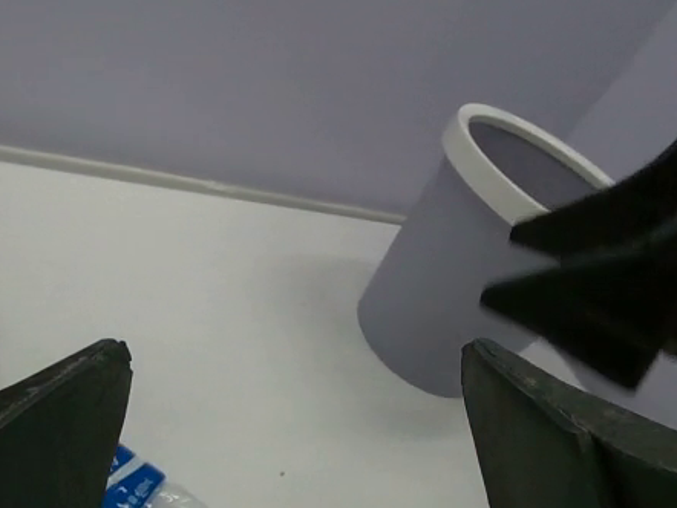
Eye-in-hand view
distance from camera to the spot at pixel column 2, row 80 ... 25.2 in
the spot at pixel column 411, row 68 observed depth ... 32.6 in
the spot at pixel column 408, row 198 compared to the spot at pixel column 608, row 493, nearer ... the spot at pixel column 608, row 493
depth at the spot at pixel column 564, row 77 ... 37.2 in
